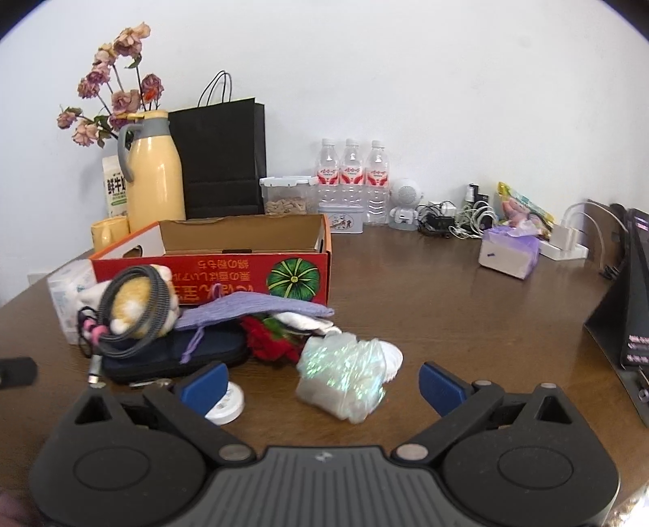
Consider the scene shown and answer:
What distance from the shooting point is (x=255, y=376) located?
0.246 metres

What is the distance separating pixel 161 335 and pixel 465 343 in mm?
298

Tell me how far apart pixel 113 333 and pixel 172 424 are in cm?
21.3

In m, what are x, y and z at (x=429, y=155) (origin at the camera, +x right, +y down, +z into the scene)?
(0.284, -0.374, 0.731)

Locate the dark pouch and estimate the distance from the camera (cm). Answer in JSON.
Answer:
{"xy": [179, 357], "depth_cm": 22.8}

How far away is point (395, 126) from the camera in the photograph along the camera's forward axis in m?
0.702

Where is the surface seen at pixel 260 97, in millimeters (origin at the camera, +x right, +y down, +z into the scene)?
(-175, -524, 673)

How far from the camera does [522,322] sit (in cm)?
32.8

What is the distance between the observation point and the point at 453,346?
0.943ft

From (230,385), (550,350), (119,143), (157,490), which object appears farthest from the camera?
(119,143)

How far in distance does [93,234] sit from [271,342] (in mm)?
575

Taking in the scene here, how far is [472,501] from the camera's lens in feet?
0.128

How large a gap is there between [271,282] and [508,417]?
0.286 meters

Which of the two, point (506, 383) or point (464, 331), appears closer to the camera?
point (506, 383)

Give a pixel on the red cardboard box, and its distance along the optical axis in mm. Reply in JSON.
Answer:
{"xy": [252, 272], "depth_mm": 326}

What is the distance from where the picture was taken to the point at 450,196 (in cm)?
77.6

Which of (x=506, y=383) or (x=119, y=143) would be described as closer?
(x=506, y=383)

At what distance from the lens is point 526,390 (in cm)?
21.9

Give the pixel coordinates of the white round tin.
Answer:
(227, 403)

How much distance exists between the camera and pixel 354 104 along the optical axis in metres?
0.681
